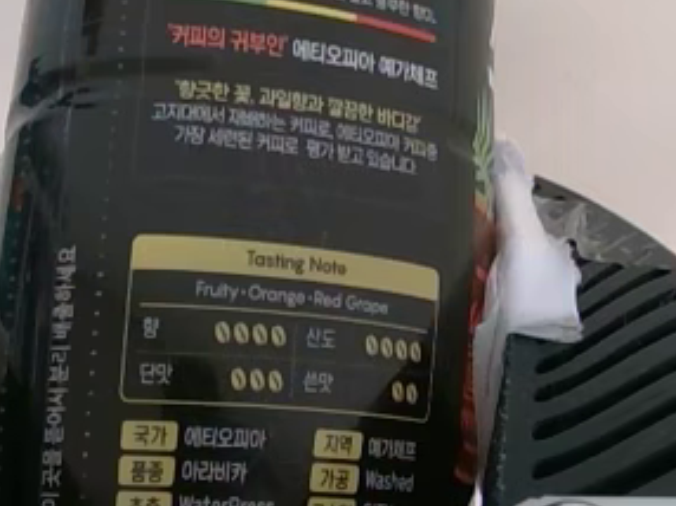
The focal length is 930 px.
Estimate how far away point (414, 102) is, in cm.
9.8
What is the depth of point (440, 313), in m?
0.10
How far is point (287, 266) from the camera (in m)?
0.09
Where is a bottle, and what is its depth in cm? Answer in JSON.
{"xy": [221, 478], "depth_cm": 8.6}
